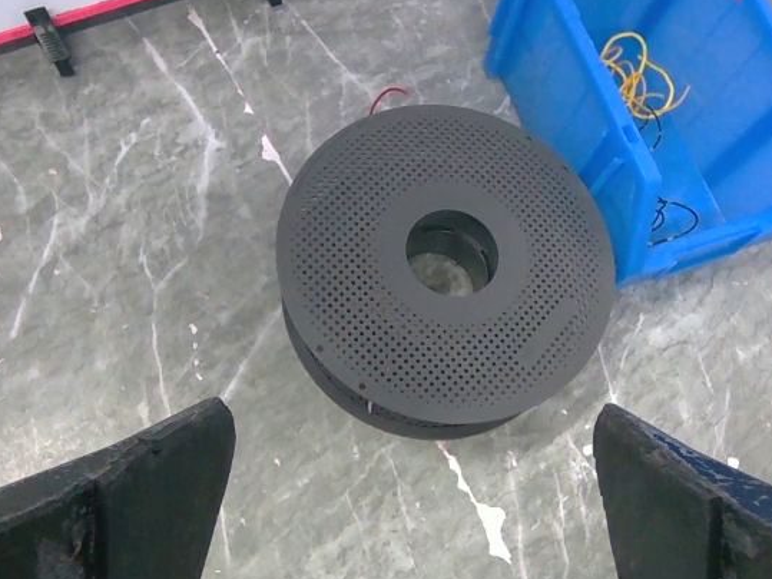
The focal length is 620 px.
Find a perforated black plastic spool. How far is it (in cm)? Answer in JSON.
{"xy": [453, 363], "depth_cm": 33.8}
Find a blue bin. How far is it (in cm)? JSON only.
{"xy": [735, 164], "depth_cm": 45.8}
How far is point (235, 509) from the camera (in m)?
0.358
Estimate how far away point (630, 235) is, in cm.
37.3
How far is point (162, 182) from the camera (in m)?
0.407
